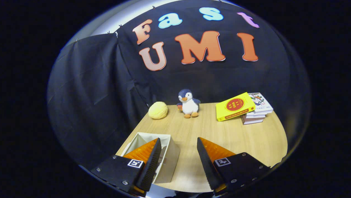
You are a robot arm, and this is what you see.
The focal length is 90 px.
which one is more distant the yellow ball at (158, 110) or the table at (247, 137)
yellow ball
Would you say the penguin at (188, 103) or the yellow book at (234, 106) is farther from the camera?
penguin
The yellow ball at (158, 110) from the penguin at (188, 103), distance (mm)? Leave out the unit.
234
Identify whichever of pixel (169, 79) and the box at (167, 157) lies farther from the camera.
pixel (169, 79)
